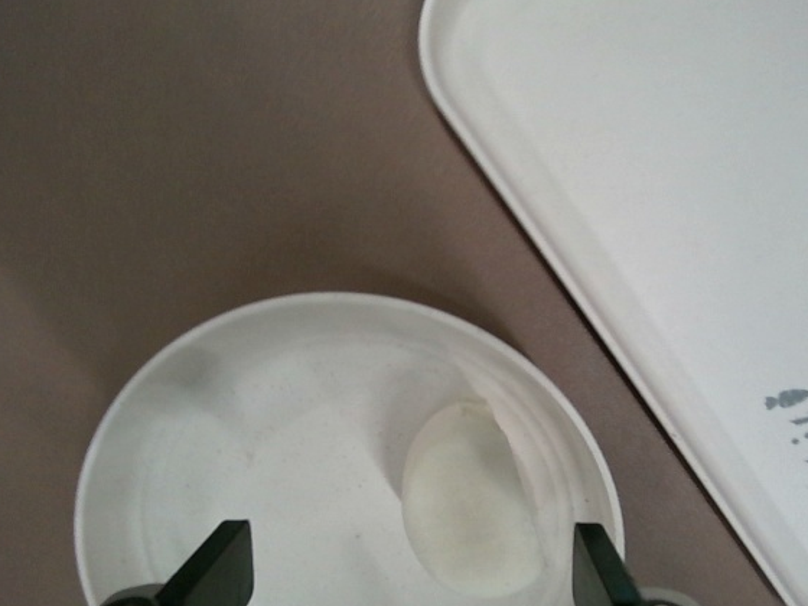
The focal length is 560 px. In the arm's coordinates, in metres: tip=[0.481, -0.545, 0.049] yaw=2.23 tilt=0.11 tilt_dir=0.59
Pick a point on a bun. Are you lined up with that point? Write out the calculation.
Bun: at (472, 498)
Going straight down, the gripper lands at: (416, 522)
Error right in the picture ≈ 0.018 m
Error up in the picture ≈ 0.009 m
Picture right, in the arm's axes = (cos(yaw), sin(yaw)) = (cos(2.23), sin(2.23)) = (-0.612, 0.790)
Picture up, in the arm's axes = (-sin(yaw), cos(yaw)) = (-0.790, -0.612)
Move = error right · picture right + error up · picture up = 0.018 · (-0.612, 0.790) + 0.009 · (-0.790, -0.612) = (-0.018, 0.009) m
New position = tip + move = (0.481, -0.545) + (-0.018, 0.009) = (0.463, -0.536) m
Length of the move = √((-0.018)² + 0.009²) = 0.02012 m
Lined up (within 0.02 m)? 0.02012 ≥ 0.02, so no
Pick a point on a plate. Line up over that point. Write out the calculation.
Plate: at (155, 411)
Going straight down, the gripper lands at: (416, 522)
Error right in the picture ≈ -0.095 m
Error up in the picture ≈ 0.032 m
Picture right, in the arm's axes = (cos(yaw), sin(yaw)) = (cos(2.23), sin(2.23)) = (-0.612, 0.790)
Picture up, in the arm's axes = (-sin(yaw), cos(yaw)) = (-0.790, -0.612)
Move = error right · picture right + error up · picture up = -0.095 · (-0.612, 0.790) + 0.032 · (-0.790, -0.612) = (0.033, -0.095) m
New position = tip + move = (0.481, -0.545) + (0.033, -0.095) = (0.514, -0.640) m
Length of the move = √(0.033² + (-0.095)²) = 0.101 m
Lined up already (within 0.02 m)? 0.101 ≥ 0.02, so no
